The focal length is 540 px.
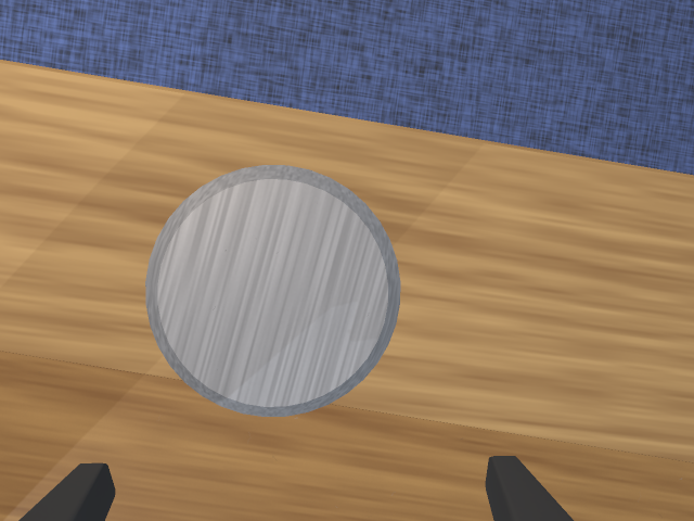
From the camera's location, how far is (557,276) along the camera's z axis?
0.272 meters

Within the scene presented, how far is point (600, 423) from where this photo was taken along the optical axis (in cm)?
27.8

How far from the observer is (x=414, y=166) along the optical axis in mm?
262

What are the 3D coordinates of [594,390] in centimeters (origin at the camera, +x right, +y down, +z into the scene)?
(12.6, 6.6, 27.7)

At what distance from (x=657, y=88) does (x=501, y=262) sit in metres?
0.900

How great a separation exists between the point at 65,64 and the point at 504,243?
0.860 meters

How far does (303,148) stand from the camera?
25.6 centimetres

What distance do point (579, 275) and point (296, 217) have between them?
0.619 feet

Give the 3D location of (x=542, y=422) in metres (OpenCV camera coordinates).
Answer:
(0.099, 0.082, 0.275)

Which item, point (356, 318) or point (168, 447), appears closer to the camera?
point (356, 318)

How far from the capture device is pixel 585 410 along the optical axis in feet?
0.909

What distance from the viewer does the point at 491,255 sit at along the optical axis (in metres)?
0.268

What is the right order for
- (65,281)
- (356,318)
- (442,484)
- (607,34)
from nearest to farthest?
(356,318) → (65,281) → (442,484) → (607,34)

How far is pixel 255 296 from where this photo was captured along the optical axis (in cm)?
13.7

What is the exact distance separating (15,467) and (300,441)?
5.20 inches

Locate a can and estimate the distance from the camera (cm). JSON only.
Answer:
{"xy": [272, 291], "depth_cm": 13.7}

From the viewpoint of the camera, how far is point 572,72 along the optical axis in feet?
3.119

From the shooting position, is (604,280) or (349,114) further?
(349,114)
